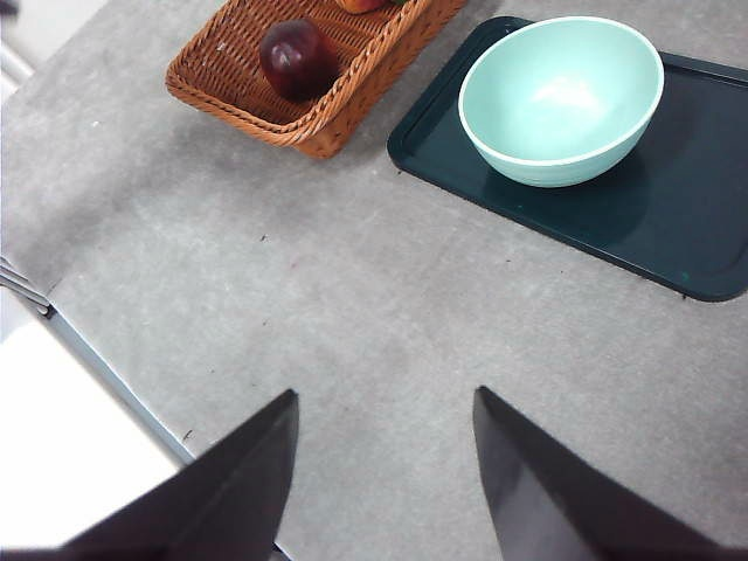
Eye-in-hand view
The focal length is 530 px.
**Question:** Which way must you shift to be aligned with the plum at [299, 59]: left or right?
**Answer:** Left

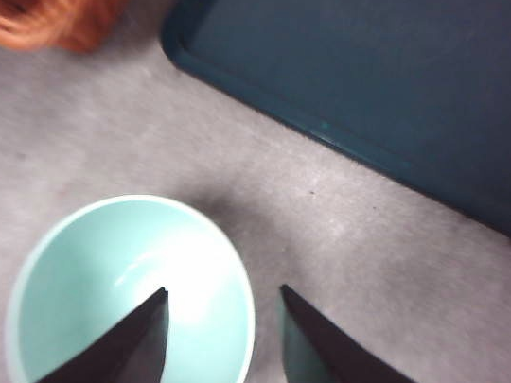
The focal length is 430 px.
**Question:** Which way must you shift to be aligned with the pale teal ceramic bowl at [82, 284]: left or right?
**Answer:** Left

